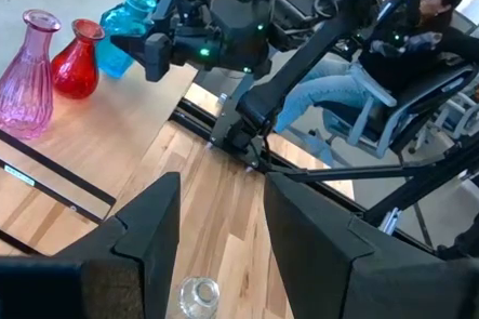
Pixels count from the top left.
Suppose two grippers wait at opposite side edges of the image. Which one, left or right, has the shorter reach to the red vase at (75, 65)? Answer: left
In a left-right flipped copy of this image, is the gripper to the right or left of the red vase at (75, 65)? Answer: left
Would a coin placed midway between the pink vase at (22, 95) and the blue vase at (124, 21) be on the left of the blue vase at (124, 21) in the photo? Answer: yes
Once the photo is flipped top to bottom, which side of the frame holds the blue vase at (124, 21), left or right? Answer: left
